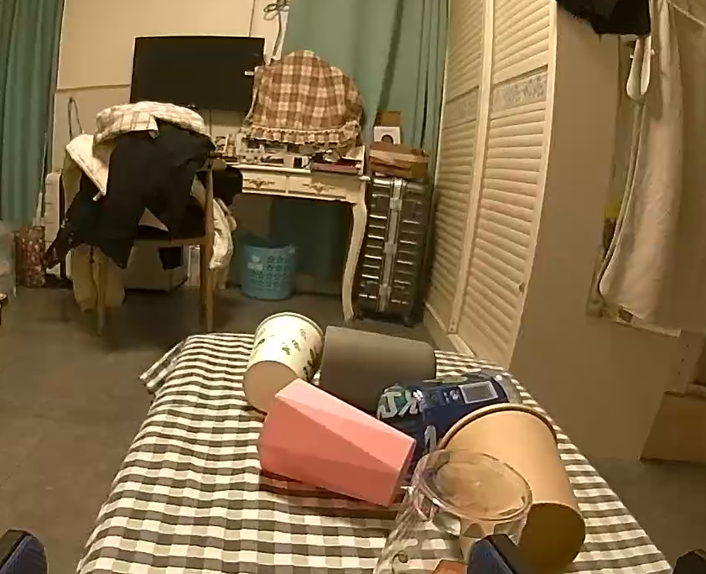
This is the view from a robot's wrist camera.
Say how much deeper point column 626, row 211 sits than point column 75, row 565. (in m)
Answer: 0.57
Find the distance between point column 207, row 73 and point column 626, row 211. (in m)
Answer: 2.24
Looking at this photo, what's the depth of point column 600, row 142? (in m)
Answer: 1.30
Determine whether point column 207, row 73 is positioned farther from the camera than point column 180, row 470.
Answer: Yes.
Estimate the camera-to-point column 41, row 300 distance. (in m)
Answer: 2.25
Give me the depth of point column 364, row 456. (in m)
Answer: 0.31
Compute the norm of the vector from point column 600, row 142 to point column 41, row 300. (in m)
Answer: 2.47
